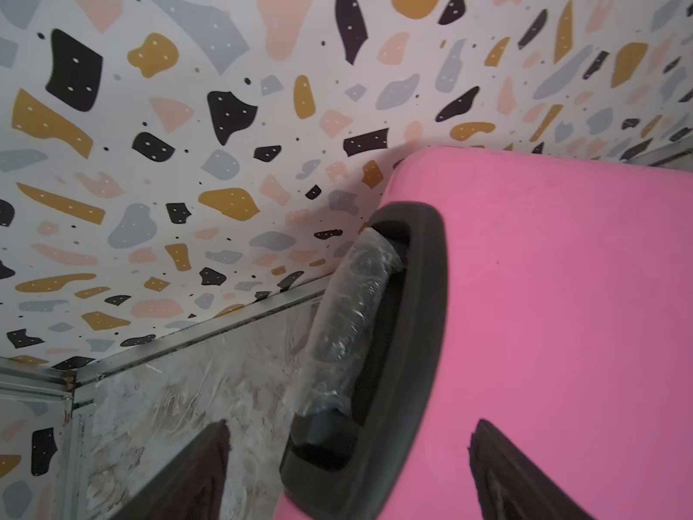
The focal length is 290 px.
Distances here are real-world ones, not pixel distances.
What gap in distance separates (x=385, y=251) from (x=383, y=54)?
16.2cm

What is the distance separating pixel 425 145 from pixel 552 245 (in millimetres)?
188

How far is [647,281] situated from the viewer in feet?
0.61

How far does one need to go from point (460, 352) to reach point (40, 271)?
15.76 inches

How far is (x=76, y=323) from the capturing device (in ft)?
1.23

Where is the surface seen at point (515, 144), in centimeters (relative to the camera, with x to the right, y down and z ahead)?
(23.0, -14.7, 39.9)

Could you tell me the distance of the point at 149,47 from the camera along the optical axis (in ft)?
0.66

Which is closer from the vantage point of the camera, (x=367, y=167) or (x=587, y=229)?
(x=587, y=229)

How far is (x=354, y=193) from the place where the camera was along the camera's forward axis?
0.36 metres

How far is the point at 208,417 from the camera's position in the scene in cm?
38.8

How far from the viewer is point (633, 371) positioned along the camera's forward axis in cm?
16.4

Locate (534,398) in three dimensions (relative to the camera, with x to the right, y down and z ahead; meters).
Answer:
(0.109, 0.075, 0.165)

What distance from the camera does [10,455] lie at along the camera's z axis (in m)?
0.37

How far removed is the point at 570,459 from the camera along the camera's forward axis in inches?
5.95

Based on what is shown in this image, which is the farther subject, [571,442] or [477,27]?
[477,27]

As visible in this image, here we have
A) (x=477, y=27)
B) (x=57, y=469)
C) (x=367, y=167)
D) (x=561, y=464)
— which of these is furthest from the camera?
(x=57, y=469)

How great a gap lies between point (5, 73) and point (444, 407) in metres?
0.33

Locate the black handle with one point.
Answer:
(415, 329)
